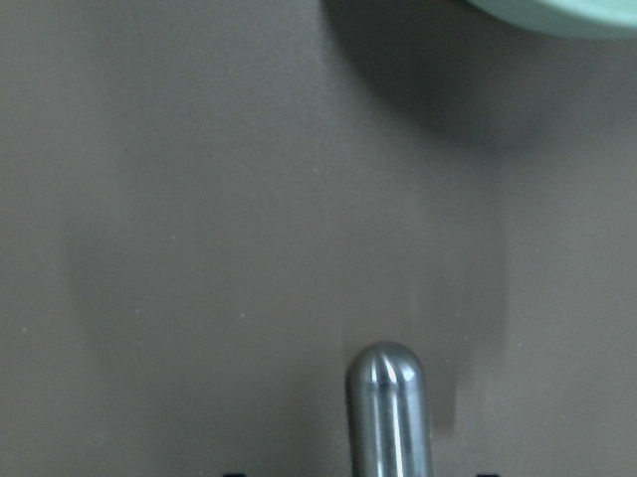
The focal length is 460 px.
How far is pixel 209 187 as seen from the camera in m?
0.157

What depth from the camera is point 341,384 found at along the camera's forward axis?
0.541 feet

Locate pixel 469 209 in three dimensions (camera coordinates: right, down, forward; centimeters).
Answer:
(5.2, -1.0, 16.0)

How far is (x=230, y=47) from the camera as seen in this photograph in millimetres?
152

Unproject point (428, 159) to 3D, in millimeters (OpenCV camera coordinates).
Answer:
(37, -27, 158)

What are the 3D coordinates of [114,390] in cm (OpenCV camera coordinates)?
(-7.3, 5.4, 16.3)

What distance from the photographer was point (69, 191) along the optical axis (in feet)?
0.509

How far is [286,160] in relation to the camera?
0.513ft

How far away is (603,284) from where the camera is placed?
6.48 inches

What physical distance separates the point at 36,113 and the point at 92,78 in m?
0.022

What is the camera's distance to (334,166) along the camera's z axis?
15.7 cm

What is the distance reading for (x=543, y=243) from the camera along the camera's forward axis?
0.162 metres

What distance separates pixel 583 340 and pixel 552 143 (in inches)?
2.83

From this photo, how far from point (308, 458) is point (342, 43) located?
0.481 feet

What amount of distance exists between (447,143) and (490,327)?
6.7cm

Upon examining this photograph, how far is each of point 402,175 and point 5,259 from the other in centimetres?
13.9

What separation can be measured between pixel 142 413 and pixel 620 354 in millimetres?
174

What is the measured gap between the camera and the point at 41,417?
163 millimetres
